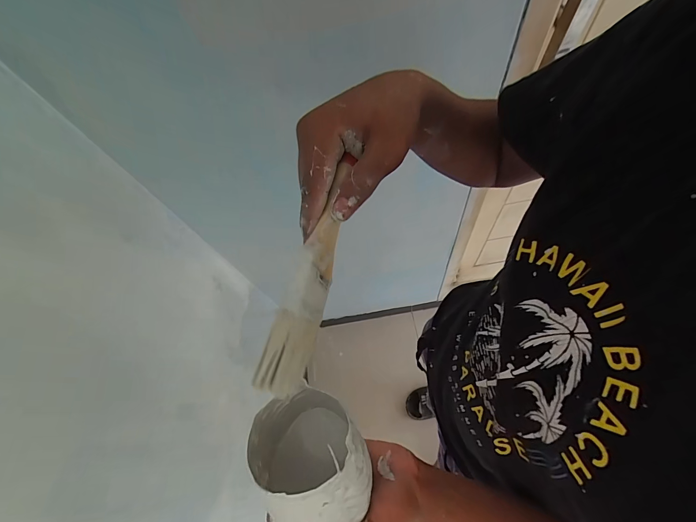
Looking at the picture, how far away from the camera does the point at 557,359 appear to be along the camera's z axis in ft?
0.79

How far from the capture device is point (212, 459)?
64.1cm

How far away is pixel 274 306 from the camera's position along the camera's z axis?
3.480ft

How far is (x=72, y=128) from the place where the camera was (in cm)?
45.5

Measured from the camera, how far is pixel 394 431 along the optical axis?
1.44 metres

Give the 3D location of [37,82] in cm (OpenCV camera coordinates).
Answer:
(-37.6, -21.6, 40.2)

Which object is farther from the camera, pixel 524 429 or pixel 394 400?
pixel 394 400

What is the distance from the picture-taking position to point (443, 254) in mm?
1022

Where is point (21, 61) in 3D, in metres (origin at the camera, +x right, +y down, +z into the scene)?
(-0.375, -0.229, 0.381)

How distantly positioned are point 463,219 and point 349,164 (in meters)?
0.68

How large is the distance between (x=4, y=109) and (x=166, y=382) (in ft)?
1.43

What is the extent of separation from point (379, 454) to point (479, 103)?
0.39 metres

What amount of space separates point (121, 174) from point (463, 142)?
51.8cm

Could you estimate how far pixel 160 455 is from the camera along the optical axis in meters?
0.52

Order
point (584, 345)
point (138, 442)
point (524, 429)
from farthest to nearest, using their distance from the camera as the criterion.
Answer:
point (138, 442) → point (524, 429) → point (584, 345)

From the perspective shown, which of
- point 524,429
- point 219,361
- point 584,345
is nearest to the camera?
point 584,345

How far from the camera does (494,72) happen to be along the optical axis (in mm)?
480

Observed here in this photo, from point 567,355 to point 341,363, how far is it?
1.32 metres

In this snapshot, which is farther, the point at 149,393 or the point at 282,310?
the point at 149,393

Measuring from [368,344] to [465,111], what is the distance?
1284mm

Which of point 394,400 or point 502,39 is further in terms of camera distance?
point 394,400

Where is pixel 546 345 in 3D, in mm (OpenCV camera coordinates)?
(144, 62, 241)

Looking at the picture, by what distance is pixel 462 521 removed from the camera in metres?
0.29
